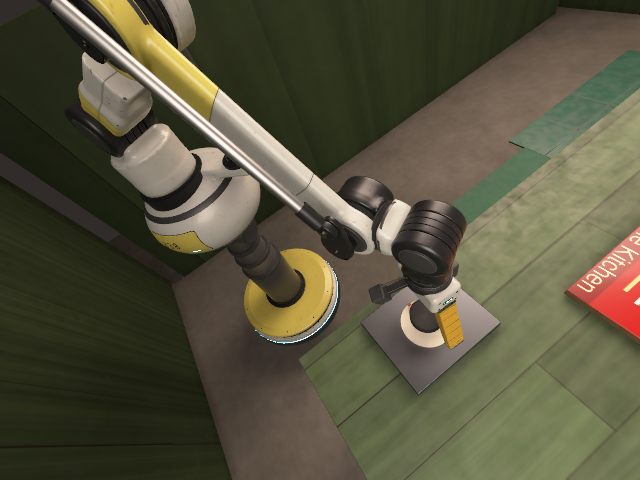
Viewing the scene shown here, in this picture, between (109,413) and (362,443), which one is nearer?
(362,443)

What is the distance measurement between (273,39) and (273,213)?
3.346 feet

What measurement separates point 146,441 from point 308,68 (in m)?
1.78

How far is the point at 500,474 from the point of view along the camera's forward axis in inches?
18.33

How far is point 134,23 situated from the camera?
0.27 meters

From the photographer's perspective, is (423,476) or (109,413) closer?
(423,476)

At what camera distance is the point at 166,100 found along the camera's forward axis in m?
0.27

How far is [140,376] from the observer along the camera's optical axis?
1.13m

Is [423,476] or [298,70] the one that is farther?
[298,70]

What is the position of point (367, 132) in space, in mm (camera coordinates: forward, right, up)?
(2045, 339, 768)

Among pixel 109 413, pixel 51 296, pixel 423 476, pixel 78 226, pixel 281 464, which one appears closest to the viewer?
pixel 423 476

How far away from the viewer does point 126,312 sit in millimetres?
1317

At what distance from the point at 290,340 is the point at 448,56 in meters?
2.17

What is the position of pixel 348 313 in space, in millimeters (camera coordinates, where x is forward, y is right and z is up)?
(1465, 146, -376)

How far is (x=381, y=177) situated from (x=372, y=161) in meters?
0.18

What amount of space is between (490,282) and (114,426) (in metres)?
1.16

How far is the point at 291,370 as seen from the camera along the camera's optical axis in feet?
4.56

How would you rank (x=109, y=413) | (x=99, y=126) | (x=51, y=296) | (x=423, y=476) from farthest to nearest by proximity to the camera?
(x=51, y=296) > (x=109, y=413) > (x=99, y=126) > (x=423, y=476)

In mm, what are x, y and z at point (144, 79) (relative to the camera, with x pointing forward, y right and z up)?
(257, -158, 144)

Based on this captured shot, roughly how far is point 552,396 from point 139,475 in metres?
1.11

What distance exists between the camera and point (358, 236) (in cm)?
36.5

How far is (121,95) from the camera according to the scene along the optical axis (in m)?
0.41

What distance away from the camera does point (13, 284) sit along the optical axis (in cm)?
90.7
